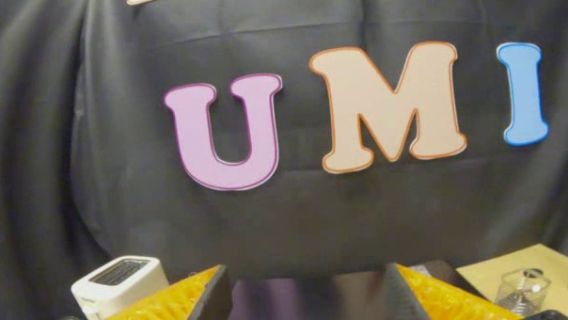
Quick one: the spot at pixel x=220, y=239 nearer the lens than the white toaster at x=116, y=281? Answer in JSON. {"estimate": false}
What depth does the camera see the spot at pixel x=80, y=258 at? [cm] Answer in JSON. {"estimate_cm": 72.2}
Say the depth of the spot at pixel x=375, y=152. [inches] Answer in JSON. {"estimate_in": 26.0}
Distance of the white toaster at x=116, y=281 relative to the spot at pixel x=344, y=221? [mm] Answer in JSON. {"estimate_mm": 517}
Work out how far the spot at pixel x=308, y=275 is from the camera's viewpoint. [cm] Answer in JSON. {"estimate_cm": 71.6}
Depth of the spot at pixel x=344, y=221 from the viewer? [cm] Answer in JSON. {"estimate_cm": 68.8}
